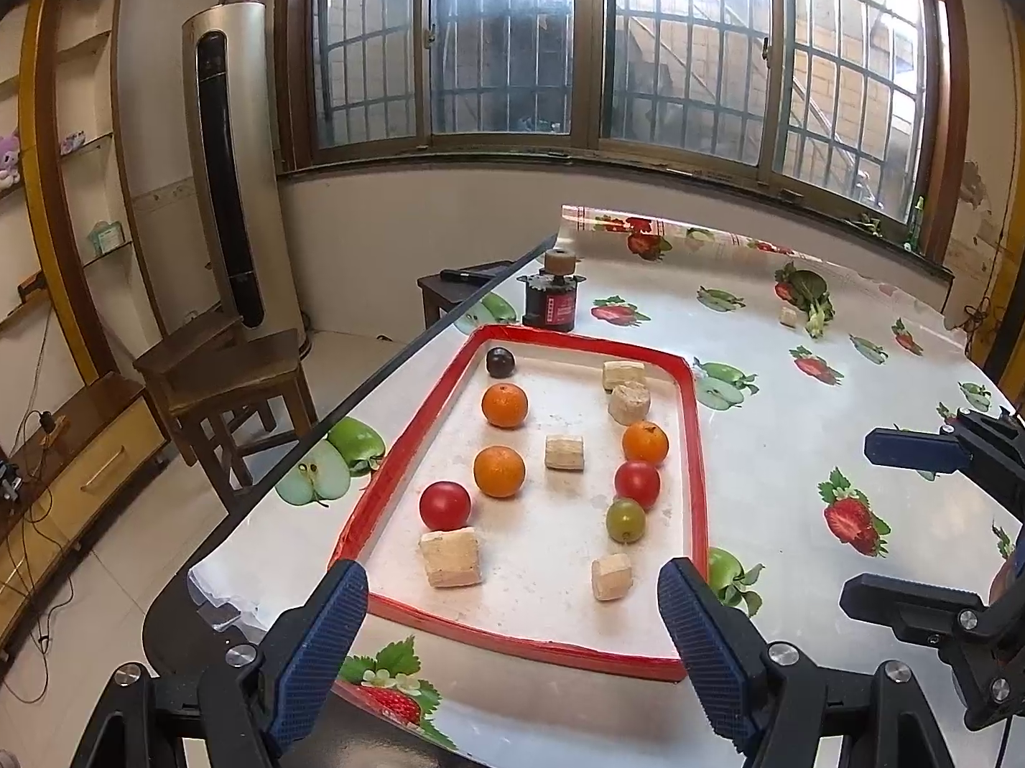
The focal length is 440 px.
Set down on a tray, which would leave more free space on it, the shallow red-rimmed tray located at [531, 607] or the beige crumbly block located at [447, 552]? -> the beige crumbly block
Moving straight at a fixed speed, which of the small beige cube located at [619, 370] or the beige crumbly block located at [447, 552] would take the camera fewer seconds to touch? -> the beige crumbly block
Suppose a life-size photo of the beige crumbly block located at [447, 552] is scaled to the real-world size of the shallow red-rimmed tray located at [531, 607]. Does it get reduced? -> no
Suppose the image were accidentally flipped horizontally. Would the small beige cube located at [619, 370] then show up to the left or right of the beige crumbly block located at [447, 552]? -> left
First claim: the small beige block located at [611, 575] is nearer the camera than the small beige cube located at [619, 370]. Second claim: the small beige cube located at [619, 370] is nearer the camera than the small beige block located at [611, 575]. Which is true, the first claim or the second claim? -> the first claim
